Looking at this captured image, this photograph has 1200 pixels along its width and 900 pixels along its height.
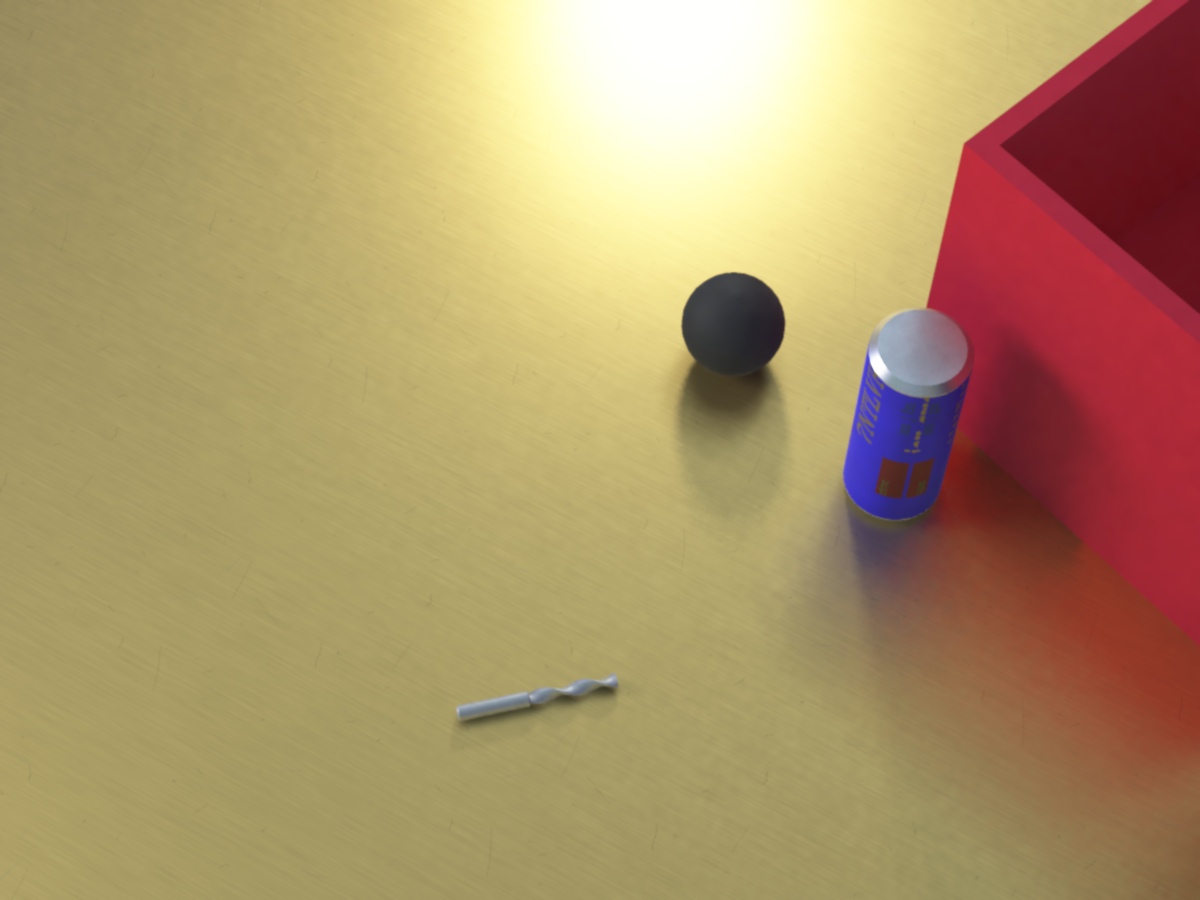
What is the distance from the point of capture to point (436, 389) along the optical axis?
152.0 cm

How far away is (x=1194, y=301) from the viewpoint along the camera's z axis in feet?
5.11

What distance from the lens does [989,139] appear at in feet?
4.40

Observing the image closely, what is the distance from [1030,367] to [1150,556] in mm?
119

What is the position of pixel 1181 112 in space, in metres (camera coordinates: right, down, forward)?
(0.315, -0.183, 1.501)

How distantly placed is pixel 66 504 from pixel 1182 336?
1.940 feet

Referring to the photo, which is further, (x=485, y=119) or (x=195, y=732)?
(x=485, y=119)

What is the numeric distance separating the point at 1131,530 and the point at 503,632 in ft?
1.08

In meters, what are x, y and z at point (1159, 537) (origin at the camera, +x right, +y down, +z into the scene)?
(0.286, 0.045, 1.417)

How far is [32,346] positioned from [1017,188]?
0.55 metres

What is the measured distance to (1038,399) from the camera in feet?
4.69

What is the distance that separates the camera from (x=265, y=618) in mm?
1446

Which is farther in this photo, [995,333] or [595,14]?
[595,14]

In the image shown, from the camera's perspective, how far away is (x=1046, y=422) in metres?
1.44

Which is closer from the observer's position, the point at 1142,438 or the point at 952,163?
the point at 1142,438

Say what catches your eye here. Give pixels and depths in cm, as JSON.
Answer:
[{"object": "can", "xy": [907, 412], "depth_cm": 138.6}]

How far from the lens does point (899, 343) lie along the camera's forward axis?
138.3cm

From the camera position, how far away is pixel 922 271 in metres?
1.57
